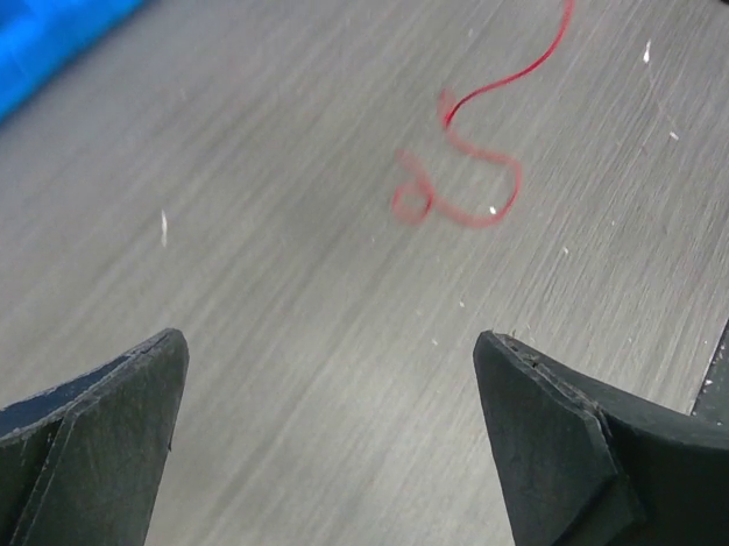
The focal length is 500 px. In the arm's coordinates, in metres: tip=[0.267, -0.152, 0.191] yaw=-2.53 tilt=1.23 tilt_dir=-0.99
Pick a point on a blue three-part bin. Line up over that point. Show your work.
Blue three-part bin: at (9, 40)
Spot straight below the gripper: (317, 408)
Error right in the image: about -0.207 m
Error up in the image: about 0.224 m
Image right, in the arm's axes = (cos(yaw), sin(yaw)) = (cos(-2.53), sin(-2.53)) = (-0.819, -0.574)
Image up, in the arm's axes = (-sin(yaw), cos(yaw)) = (0.574, -0.819)
Move = error right * image right + error up * image up = -0.207 * (-0.819, -0.574) + 0.224 * (0.574, -0.819) = (0.298, -0.065) m
Goal = tip + move = (0.267, -0.152) + (0.298, -0.065) = (0.565, -0.217) m
Distance to move = sqrt(0.298^2 + (-0.065)^2) = 0.305 m
Already lined up (within 0.02 m)? 0.305 >= 0.02, so no
